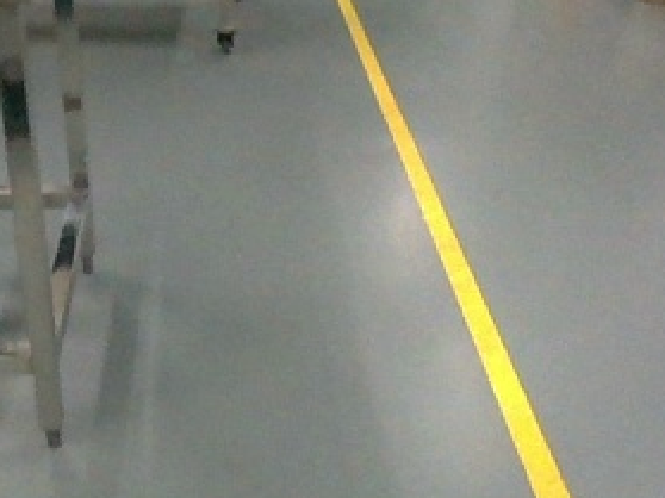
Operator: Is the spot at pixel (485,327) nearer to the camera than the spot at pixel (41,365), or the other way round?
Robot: The spot at pixel (41,365)
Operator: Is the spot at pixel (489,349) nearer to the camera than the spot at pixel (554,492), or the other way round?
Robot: The spot at pixel (554,492)
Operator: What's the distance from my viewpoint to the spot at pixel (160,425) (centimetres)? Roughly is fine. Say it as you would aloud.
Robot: One hundred fifty-eight centimetres
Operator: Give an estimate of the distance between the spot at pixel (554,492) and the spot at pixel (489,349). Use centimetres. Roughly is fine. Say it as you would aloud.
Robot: Thirty-nine centimetres
